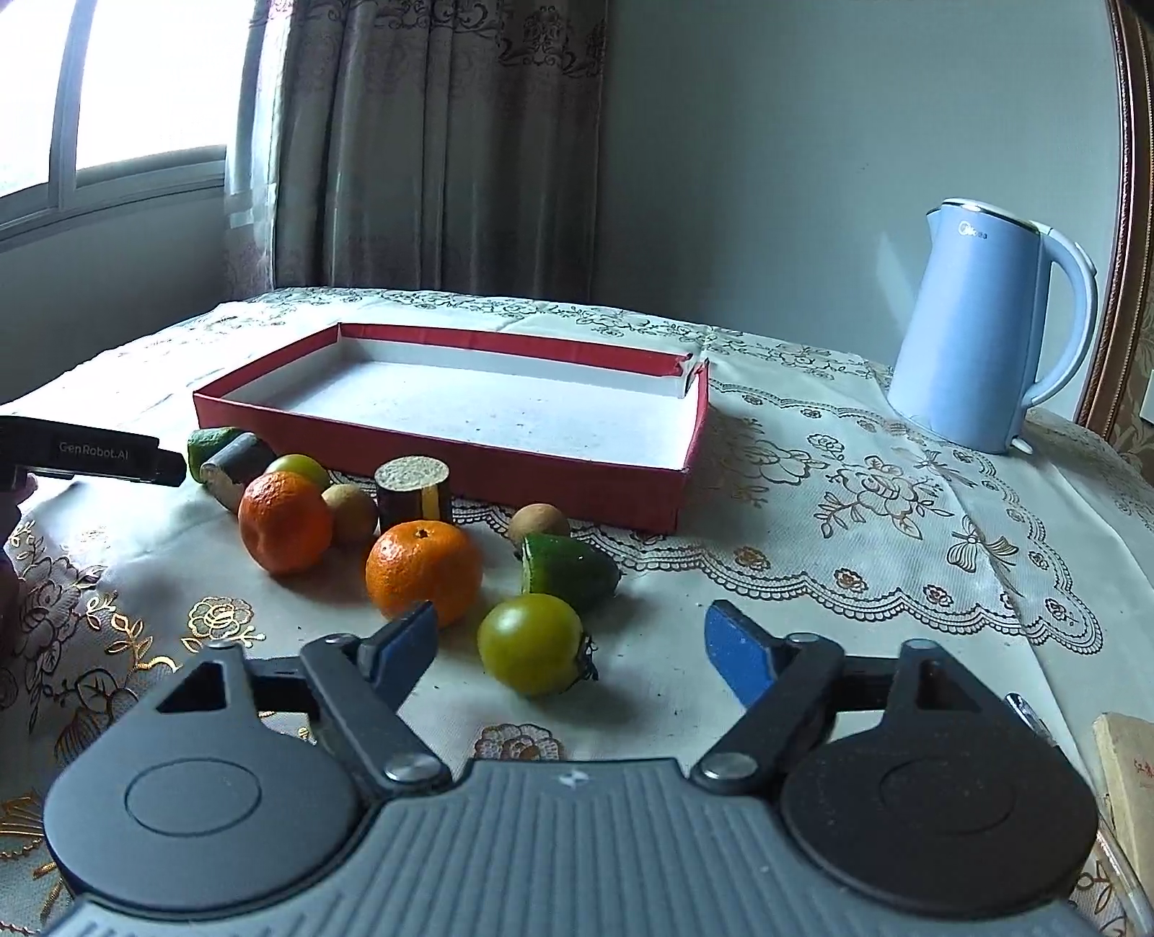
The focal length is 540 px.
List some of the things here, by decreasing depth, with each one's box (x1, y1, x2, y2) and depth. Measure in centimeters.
gray curtain: [226, 0, 607, 302]; 91.1 cm
blue electric kettle: [888, 199, 1098, 454]; 39.2 cm
red white box: [193, 323, 708, 533]; 34.8 cm
green tomato: [265, 454, 331, 492]; 23.6 cm
green cucumber piece: [521, 533, 621, 614]; 20.0 cm
green tomato: [477, 593, 596, 696]; 15.7 cm

